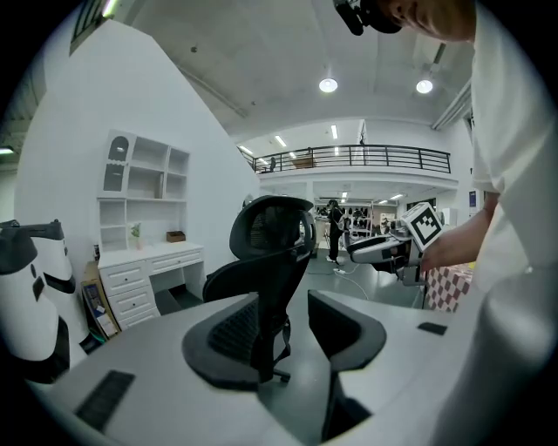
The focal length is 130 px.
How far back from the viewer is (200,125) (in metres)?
1.561

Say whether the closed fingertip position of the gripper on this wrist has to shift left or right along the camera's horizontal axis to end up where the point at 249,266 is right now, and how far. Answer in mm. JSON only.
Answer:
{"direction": "left", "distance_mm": 71}

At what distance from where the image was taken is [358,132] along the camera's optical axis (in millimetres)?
5285

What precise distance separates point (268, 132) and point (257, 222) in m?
6.891

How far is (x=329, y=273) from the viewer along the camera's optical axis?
2.547 m

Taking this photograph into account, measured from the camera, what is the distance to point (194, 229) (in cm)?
165.7

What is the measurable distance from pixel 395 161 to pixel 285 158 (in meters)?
4.328

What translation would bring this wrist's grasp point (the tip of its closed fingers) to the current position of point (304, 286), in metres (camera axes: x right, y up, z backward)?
(0.398, -1.007, -1.941)

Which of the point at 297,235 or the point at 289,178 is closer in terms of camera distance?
the point at 297,235

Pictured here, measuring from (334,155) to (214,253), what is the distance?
5237 millimetres

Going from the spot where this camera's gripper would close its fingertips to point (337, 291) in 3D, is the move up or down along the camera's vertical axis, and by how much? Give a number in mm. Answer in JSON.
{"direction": "down", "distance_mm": 1037}

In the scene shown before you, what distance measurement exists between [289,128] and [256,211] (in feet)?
21.585

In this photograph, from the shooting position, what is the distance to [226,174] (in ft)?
7.317

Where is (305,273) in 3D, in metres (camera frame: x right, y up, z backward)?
(0.518, -1.035, -2.575)

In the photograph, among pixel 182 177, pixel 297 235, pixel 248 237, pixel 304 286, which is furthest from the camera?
pixel 304 286

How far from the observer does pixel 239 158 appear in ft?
8.435

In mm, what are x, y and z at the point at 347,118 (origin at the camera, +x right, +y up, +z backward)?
(2576, 4002, -3948)

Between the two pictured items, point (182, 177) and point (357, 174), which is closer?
point (182, 177)

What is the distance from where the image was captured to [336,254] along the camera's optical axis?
2979 mm

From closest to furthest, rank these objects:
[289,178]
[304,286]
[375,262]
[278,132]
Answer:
[375,262], [304,286], [289,178], [278,132]

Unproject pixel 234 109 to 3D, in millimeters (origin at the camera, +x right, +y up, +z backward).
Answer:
(-2160, 5324, -4834)

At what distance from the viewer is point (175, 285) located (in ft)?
4.846

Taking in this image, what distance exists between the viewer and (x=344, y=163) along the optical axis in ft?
15.008

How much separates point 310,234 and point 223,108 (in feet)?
24.534

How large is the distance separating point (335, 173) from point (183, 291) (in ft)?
16.973

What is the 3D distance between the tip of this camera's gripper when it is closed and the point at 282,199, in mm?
245
